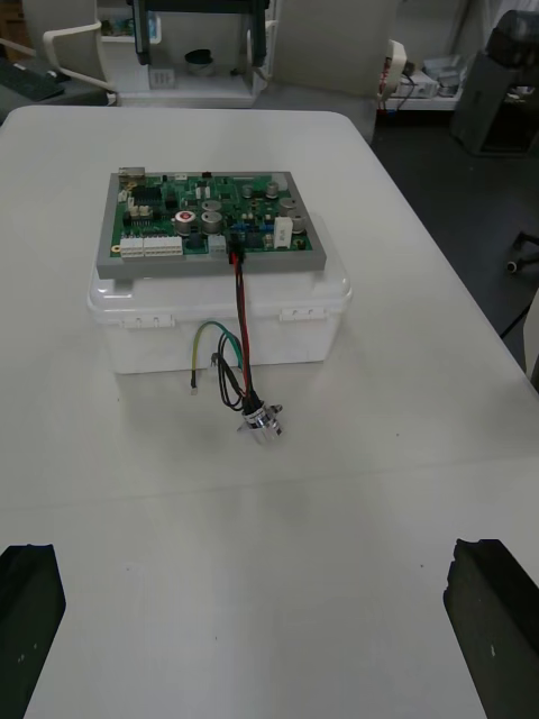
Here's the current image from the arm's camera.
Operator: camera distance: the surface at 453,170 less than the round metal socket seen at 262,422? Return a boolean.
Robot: false
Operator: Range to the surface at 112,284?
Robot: 39.3cm
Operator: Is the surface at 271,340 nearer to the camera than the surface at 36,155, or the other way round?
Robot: the surface at 271,340
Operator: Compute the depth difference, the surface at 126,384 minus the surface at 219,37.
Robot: -201.5cm
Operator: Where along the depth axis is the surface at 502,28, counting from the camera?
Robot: 230.8cm
